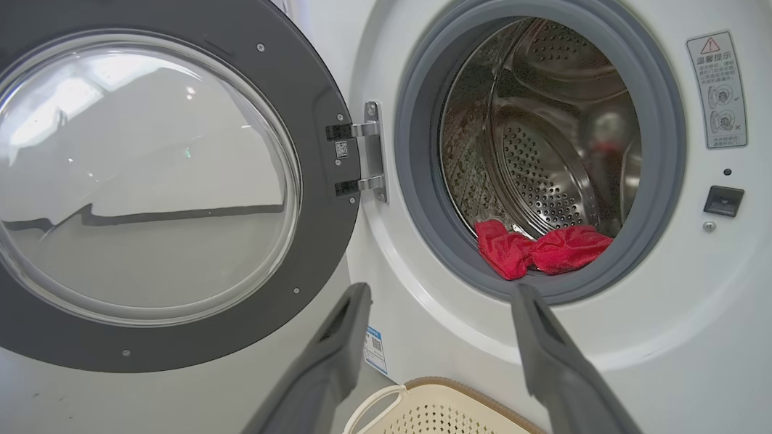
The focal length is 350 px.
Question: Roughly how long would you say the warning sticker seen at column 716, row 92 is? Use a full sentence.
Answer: Measured along its longest side, the warning sticker seen at column 716, row 92 is about 7.9 centimeters.

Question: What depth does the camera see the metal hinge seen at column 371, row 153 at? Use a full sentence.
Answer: The metal hinge seen at column 371, row 153 has a depth from the camera of 49.0 centimeters.

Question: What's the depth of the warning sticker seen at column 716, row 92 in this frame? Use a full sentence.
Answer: The scene depth at the warning sticker seen at column 716, row 92 is 23.7 centimeters.

